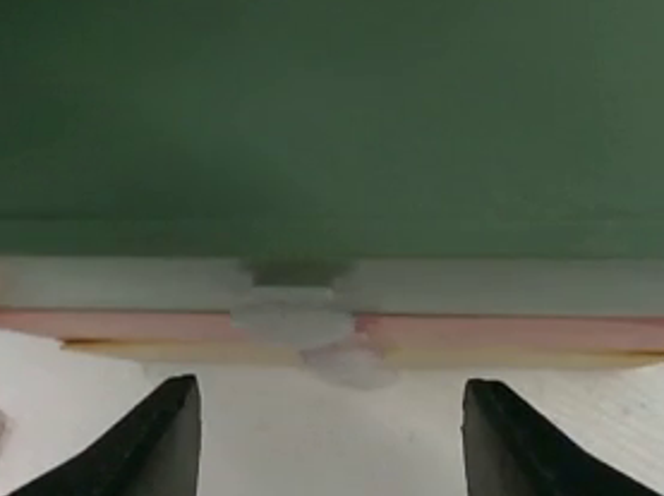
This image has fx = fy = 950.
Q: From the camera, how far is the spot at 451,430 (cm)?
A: 33.6 cm.
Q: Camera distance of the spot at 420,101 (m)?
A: 0.131 m.
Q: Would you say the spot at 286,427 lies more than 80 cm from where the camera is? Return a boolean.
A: False
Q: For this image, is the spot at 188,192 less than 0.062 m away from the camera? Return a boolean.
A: False
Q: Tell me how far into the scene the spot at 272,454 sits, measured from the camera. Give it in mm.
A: 341 mm.
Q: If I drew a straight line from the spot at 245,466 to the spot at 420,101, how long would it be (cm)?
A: 23.7 cm.
